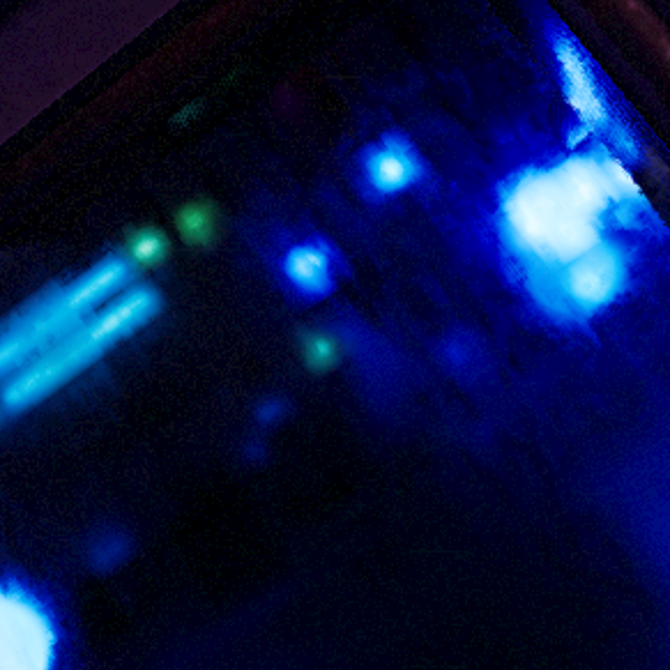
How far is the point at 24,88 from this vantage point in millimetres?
917

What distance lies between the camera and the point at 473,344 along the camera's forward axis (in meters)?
1.02

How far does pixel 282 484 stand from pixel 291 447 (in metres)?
0.05

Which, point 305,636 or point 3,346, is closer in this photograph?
point 305,636

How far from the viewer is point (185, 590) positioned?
3.24 feet

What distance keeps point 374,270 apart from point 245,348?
0.68ft

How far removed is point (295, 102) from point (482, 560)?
0.68 metres

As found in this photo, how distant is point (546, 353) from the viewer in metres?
1.01

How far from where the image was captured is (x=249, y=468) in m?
1.01

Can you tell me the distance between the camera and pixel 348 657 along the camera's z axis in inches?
38.0

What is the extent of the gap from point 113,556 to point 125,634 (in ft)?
0.37

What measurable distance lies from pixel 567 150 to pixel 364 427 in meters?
0.45

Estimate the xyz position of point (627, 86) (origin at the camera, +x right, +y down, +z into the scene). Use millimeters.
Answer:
(363, -308, 1037)

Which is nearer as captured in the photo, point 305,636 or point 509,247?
point 305,636

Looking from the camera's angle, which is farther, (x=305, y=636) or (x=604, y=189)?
(x=604, y=189)

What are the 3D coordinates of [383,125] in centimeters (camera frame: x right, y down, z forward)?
(6, -28, 107)

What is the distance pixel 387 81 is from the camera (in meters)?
1.08

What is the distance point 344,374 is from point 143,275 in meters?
0.32

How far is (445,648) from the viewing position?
0.96 metres

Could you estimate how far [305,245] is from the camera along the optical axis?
3.45ft

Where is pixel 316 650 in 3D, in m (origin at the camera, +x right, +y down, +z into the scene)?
(-0.03, 0.43, 0.97)
